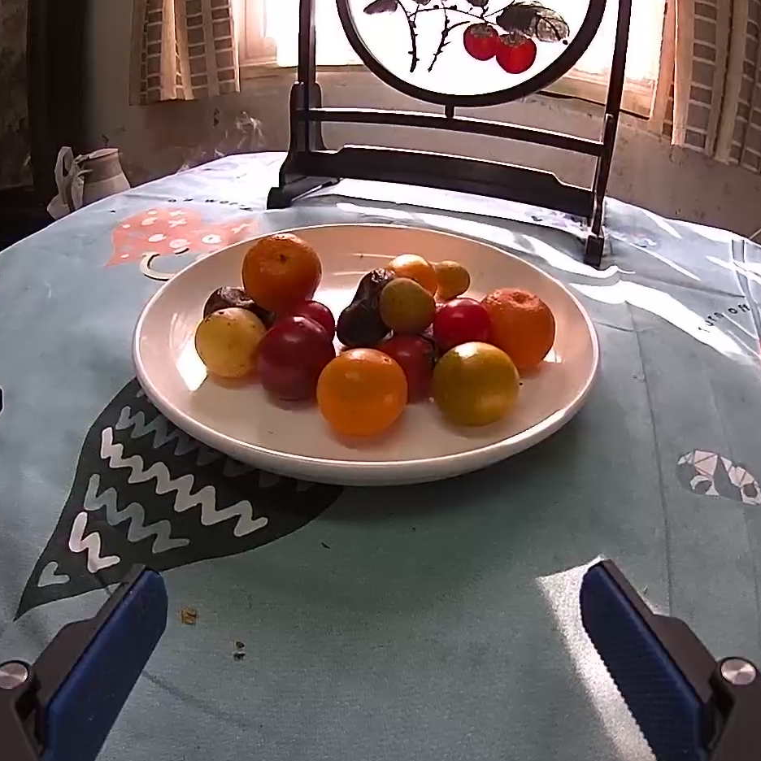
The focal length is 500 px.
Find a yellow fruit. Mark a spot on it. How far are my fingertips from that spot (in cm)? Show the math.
Where the fingertips would meet: pixel (381, 563), depth ≈ 12.9 cm
Yellow fruit: pixel (229, 341), depth ≈ 23.6 cm
Forward = object depth − fingertip depth = 23.6 − 12.9 = 10.7 cm
Right of the fingertips ≈ -7.4 cm
Down from the fingertips ≈ -7.8 cm
Straight-line distance = √(forward² + right² + down²) = √(10.7² + (-7.4)² + (-7.8)²) = 15.2 cm
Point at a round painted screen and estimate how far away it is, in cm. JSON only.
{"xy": [469, 2], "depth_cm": 36.5}
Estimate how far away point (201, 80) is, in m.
0.988
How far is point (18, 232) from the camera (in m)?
1.363
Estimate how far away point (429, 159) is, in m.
0.496
